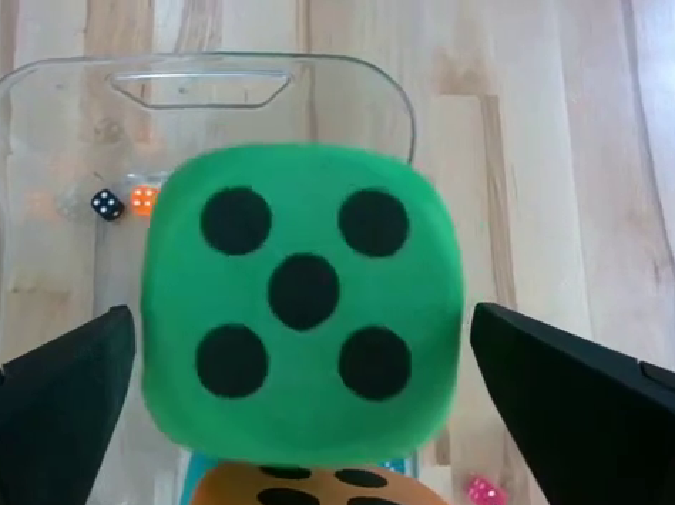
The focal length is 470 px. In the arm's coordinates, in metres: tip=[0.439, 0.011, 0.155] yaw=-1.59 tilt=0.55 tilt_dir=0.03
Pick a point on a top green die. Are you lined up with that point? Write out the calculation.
Top green die: pixel (301, 282)
Spot straight below the gripper: (315, 335)
Gap right in the picture: about -0.003 m
Gap up in the picture: about 0.012 m
Picture right, in the arm's axes = (cos(yaw), sin(yaw)) = (cos(-1.59), sin(-1.59)) = (-0.019, -1.000)
Picture up, in the arm's axes = (-sin(yaw), cos(yaw)) = (1.000, -0.019)
Move = gap right * picture right + gap up * picture up = -0.003 * (-0.019, -1.000) + 0.012 * (1.000, -0.019) = (0.012, 0.003) m
New position = tip + move = (0.439, 0.011) + (0.012, 0.003) = (0.451, 0.014) m
Distance to move = sqrt(0.012^2 + 0.003^2) = 0.012 m
Lined up (within 0.02 m)? 0.012 < 0.02, so yes
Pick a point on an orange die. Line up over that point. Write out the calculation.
Orange die: pixel (143, 191)
Spot straight below the gripper: (315, 335)
Gap right in the picture: about -0.092 m
Gap up in the picture: about 0.087 m
Picture right, in the arm's axes = (cos(yaw), sin(yaw)) = (cos(-1.59), sin(-1.59)) = (-0.019, -1.000)
Picture up, in the arm's axes = (-sin(yaw), cos(yaw)) = (1.000, -0.019)
Move = gap right * picture right + gap up * picture up = -0.092 * (-0.019, -1.000) + 0.087 * (1.000, -0.019) = (0.089, 0.090) m
New position = tip + move = (0.439, 0.011) + (0.089, 0.090) = (0.528, 0.101) m
Distance to move = sqrt(0.089^2 + 0.090^2) = 0.127 m
Lined up already (within 0.02 m)? 0.127 >= 0.02, so no
